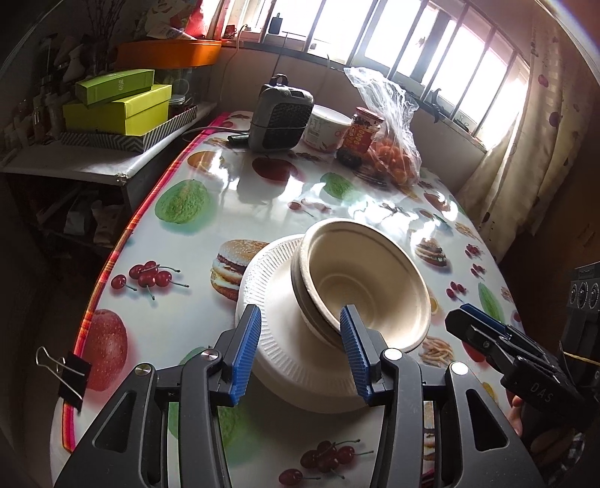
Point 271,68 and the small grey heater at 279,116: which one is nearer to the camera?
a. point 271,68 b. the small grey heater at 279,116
b.
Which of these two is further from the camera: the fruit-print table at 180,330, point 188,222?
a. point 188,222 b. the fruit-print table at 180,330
a.
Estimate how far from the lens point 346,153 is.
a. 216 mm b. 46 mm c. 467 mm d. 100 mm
c.
